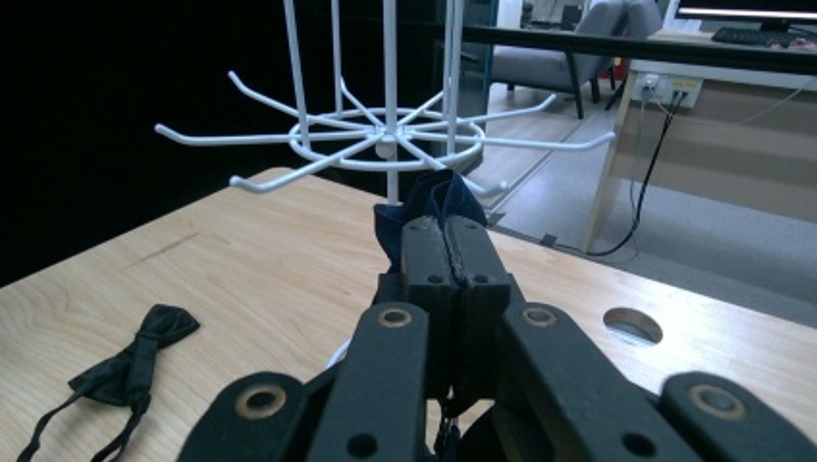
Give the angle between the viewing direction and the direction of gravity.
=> approximately 58°
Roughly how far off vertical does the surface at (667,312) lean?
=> approximately 90°
